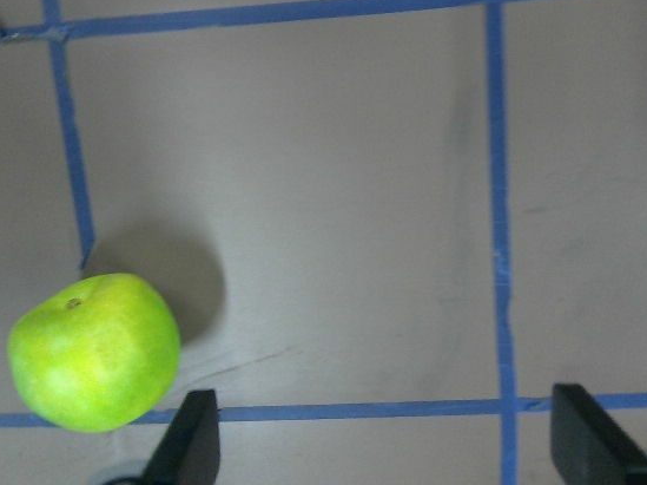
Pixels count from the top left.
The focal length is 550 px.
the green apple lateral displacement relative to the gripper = Left: 132 mm.
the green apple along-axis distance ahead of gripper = 102 mm.
